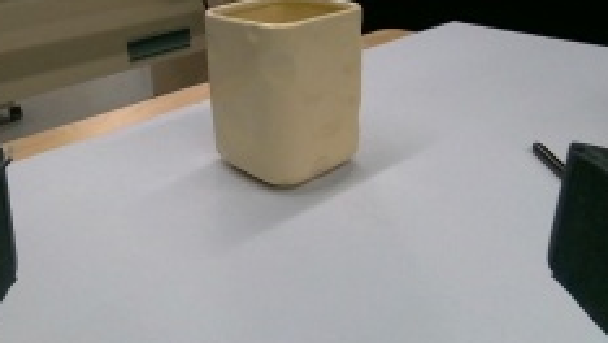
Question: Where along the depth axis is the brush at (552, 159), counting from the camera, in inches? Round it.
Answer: 16 in

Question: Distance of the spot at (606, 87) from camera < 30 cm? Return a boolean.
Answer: false

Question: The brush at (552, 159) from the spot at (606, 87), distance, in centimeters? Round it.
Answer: 17 cm

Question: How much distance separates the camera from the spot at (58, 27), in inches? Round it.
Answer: 55 in

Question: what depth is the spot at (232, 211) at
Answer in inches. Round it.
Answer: 14 in

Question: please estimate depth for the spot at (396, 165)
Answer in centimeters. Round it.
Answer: 40 cm

